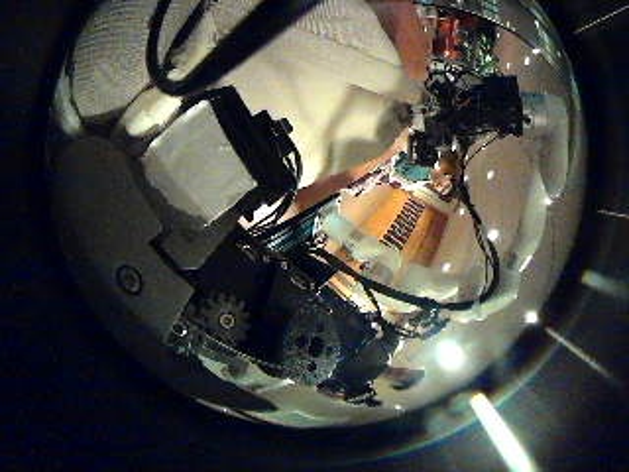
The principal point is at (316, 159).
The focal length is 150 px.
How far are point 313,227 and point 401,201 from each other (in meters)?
6.242

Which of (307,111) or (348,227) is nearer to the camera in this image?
(307,111)

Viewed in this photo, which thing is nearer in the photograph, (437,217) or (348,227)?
(348,227)

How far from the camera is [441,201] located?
4.915 meters

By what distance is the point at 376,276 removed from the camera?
1.131 feet

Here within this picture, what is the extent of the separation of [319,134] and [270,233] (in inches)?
12.75

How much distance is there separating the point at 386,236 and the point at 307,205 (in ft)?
18.813

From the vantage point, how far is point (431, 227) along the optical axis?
171.43 inches

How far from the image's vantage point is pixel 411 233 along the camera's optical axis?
4489 millimetres

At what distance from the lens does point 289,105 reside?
0.154m

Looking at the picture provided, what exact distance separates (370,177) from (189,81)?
939mm

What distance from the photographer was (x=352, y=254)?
0.427 meters

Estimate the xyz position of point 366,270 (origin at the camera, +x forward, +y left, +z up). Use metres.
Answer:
(0.379, -0.155, -0.345)

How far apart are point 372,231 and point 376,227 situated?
0.741 feet

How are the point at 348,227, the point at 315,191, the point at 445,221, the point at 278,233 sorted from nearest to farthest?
the point at 315,191 < the point at 278,233 < the point at 348,227 < the point at 445,221

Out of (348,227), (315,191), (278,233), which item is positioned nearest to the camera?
(315,191)

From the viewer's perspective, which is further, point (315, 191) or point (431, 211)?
point (431, 211)

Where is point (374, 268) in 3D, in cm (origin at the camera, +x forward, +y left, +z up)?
(36.9, -17.5, -33.2)

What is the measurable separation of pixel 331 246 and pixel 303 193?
401.5 centimetres

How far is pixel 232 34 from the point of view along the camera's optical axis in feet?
0.296

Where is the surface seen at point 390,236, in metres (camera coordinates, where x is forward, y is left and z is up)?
(4.649, -2.651, -2.808)

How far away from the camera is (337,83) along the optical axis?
182 millimetres

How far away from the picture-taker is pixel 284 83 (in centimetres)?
14.0
